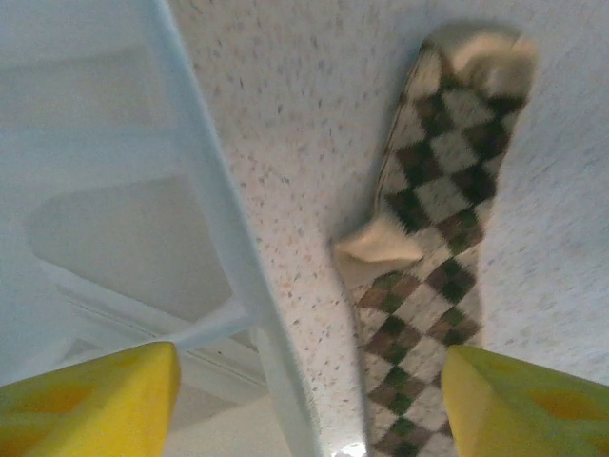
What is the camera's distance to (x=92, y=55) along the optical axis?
18.8 cm

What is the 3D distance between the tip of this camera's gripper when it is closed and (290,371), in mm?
118

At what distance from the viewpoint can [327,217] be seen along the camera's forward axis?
8.28 inches

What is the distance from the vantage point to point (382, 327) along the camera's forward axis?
20.4cm

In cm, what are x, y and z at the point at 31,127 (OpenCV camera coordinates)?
(-13.4, -5.0, 18.0)

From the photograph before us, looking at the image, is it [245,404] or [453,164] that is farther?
[453,164]

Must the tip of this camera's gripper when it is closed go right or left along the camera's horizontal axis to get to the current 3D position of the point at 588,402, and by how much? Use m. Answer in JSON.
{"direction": "right", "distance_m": 0.049}

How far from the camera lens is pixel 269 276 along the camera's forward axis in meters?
0.202

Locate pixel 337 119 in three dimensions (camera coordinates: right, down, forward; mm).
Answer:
(19, -63, 214)

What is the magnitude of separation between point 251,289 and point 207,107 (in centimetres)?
10.1

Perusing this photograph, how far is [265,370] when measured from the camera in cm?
19.9

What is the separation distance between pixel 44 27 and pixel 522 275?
306 mm

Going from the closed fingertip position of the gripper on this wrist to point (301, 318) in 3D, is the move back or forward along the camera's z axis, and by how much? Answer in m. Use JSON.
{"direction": "forward", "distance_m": 0.111}

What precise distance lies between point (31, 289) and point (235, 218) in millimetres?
103

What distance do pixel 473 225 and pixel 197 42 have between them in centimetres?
18.5

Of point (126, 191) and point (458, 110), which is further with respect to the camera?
point (458, 110)

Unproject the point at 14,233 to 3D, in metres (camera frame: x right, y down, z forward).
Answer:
(-0.140, 0.003, 0.176)

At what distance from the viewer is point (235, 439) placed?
0.636ft

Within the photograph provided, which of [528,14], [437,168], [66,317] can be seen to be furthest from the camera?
[528,14]

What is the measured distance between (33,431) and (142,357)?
2.4 centimetres

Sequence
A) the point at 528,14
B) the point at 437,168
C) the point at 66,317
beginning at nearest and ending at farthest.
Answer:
the point at 66,317
the point at 437,168
the point at 528,14

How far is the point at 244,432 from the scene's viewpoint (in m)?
0.195

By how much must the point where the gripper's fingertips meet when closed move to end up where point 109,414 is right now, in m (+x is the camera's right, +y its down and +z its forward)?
(-0.035, -0.002, -0.029)

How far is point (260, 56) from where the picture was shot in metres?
0.207

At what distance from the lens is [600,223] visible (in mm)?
252

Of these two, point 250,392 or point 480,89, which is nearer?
point 250,392

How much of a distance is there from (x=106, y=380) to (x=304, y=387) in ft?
0.489
